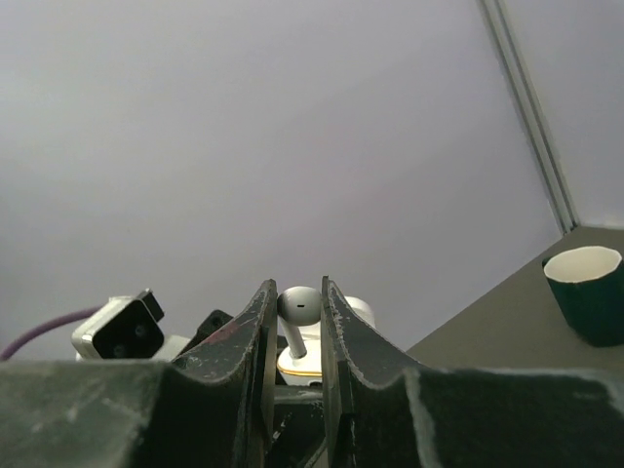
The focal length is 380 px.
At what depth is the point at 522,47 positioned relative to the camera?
714 millimetres

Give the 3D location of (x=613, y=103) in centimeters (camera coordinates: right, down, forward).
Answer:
(50.2, -22.2, 62.8)

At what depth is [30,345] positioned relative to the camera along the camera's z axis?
0.562 meters

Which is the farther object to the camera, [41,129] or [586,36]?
[586,36]

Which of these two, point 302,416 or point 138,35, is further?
point 138,35

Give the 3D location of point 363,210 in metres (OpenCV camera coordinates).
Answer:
(0.093, -0.049, 0.689)

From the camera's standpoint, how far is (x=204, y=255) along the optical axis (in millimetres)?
619

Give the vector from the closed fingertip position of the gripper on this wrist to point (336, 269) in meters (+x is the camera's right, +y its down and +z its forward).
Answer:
(0.049, 0.038, 0.539)

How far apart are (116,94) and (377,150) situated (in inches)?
16.86

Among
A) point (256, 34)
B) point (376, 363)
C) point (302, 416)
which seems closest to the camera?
point (376, 363)

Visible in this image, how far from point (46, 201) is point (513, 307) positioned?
0.755 m

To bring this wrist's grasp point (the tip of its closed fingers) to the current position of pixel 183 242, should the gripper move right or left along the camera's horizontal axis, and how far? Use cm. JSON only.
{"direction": "left", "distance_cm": 20.0}

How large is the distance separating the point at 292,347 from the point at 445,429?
0.549 ft

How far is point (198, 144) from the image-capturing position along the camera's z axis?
59.6 centimetres

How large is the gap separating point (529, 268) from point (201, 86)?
67.3 centimetres

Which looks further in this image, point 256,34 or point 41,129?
point 256,34

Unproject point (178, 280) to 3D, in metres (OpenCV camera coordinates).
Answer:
(-0.213, 0.069, 0.613)

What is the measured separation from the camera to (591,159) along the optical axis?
2.326ft

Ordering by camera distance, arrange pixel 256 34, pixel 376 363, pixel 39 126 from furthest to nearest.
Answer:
1. pixel 256 34
2. pixel 39 126
3. pixel 376 363

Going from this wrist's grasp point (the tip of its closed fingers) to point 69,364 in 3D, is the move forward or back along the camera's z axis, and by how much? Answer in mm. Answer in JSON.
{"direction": "back", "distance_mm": 114}

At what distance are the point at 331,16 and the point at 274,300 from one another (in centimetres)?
64.8

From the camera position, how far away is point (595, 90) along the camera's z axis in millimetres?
641

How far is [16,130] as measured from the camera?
526mm

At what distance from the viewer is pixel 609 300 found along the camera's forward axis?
1.503 feet

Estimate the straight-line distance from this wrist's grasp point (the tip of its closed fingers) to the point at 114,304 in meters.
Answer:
0.162

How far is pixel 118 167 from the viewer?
0.567 meters

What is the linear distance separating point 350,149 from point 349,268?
21.2 cm
